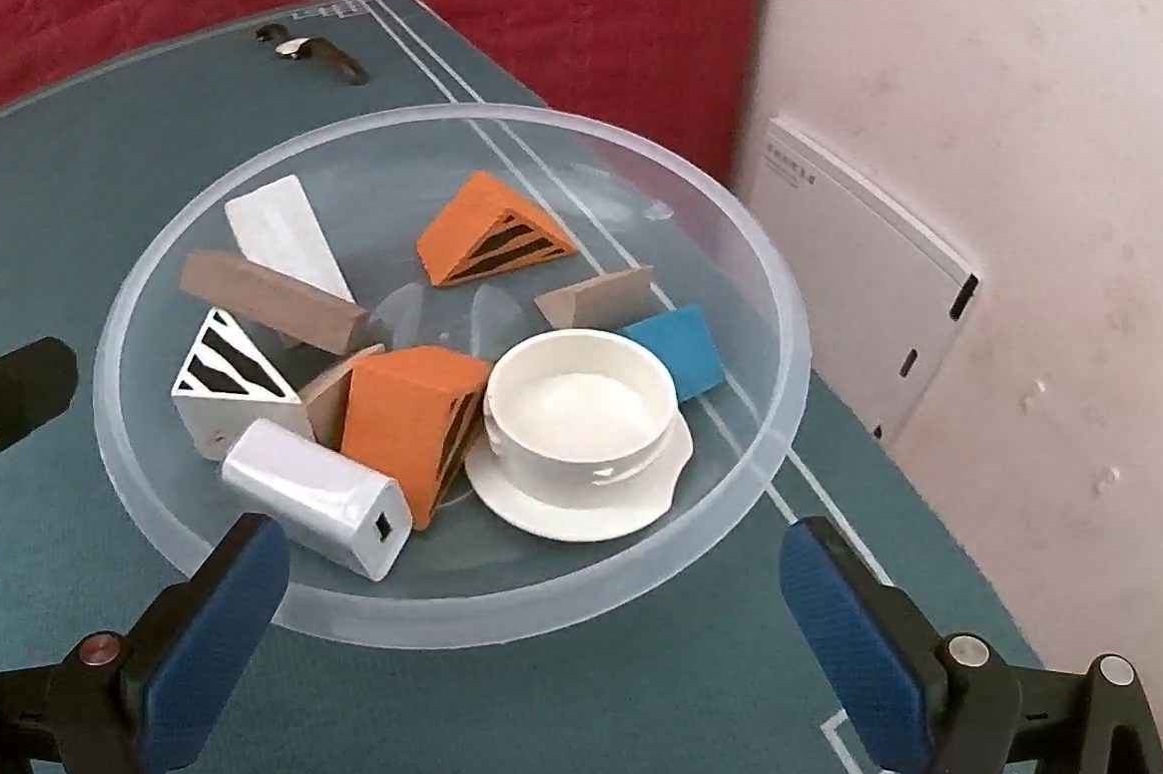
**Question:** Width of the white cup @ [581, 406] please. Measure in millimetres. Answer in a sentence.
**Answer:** Edge to edge, the white cup @ [581, 406] spans 49 mm.

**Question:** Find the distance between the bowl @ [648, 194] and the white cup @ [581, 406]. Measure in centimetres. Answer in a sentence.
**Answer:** Going straight from the bowl @ [648, 194] to the white cup @ [581, 406] covers 11.4 cm.

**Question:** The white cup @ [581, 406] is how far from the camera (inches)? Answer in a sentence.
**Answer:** The camera sees the white cup @ [581, 406] at a depth of 6.8 in.

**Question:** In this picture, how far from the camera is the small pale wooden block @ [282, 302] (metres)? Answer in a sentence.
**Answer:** Along the camera's viewing axis, the small pale wooden block @ [282, 302] is 0.182 m out.

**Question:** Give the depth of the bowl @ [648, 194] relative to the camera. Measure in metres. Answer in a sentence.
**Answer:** Along the camera's viewing axis, the bowl @ [648, 194] is 0.247 m out.

